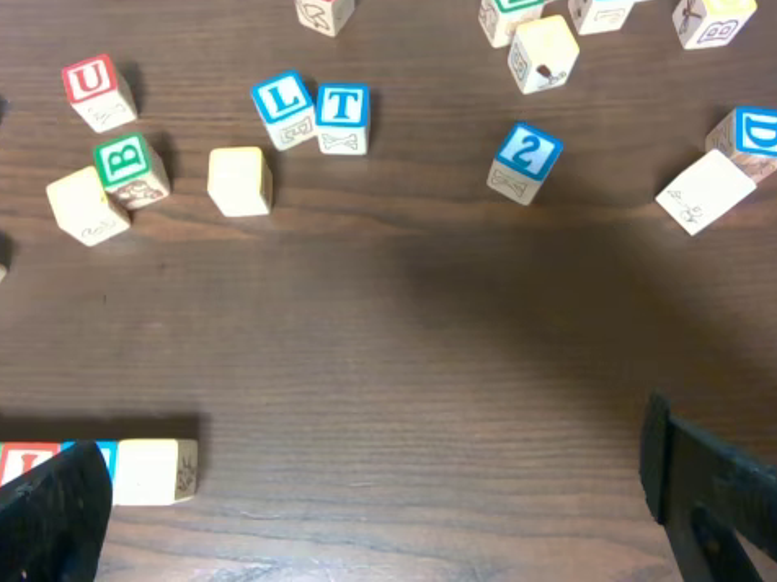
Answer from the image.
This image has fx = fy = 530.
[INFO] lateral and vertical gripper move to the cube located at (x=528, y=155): 8.9 centimeters right and 1.5 centimeters up
